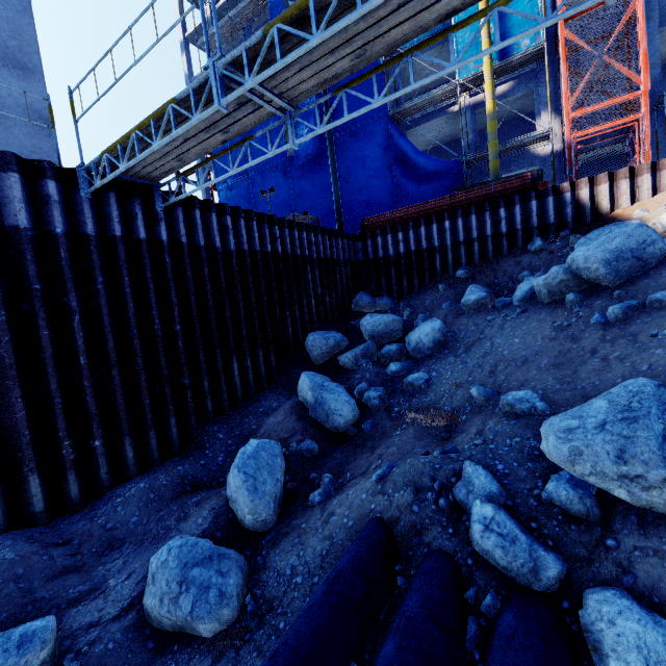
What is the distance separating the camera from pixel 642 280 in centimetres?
667

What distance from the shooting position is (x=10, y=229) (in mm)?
5582

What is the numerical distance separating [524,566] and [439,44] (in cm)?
2621

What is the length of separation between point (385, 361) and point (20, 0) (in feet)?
125

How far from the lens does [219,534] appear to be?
536cm

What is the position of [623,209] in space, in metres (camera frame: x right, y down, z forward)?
(9.21, -3.90, 10.54)

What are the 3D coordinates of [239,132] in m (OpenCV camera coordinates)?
(-1.64, -3.52, 5.85)

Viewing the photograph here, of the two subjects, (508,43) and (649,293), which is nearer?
(508,43)

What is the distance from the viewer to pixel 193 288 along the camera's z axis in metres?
8.27

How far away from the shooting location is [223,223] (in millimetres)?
9273

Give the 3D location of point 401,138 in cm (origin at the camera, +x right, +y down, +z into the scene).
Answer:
(399, -1136, 1950)

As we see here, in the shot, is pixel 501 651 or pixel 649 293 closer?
pixel 501 651

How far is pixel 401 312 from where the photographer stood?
528 inches

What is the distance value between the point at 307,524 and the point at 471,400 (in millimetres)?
3934

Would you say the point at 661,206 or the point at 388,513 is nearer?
the point at 388,513

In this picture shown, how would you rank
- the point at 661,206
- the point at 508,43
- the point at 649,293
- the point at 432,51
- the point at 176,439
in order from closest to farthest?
1. the point at 508,43
2. the point at 649,293
3. the point at 176,439
4. the point at 661,206
5. the point at 432,51

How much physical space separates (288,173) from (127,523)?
79.1 feet

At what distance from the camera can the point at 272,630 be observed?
4.02 m

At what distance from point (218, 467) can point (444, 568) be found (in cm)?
539

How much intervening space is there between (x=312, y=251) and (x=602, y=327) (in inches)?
361

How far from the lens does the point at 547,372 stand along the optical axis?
235 inches

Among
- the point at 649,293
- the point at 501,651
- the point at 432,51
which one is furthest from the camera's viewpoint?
the point at 432,51

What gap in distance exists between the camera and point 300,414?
8.07 meters
